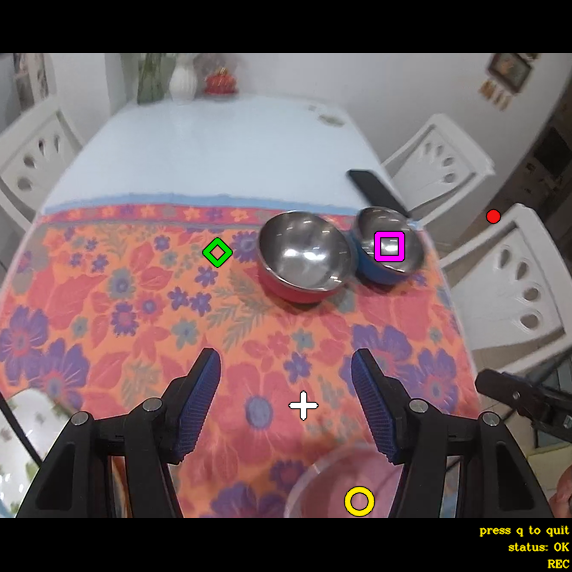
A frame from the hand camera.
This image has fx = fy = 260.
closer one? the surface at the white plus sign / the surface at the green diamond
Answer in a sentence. Between the surface at the white plus sign and the surface at the green diamond, the one more in the foreground is the surface at the white plus sign.
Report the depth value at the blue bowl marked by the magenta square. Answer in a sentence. From the viewpoint of this photo, the blue bowl marked by the magenta square is 14.9 in away.
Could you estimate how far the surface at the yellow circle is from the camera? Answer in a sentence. The estimated depth of the surface at the yellow circle from the camera is 8.4 in.
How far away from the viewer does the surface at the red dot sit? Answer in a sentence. The camera is separated from the surface at the red dot by 87.7 in.
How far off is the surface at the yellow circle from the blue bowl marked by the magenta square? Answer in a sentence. Taking depth into account, the blue bowl marked by the magenta square and the surface at the yellow circle are 13.8 in apart.
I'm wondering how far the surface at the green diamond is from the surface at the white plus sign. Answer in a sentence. The actual distance between the surface at the white plus sign and the surface at the green diamond is close to 8.8 in.
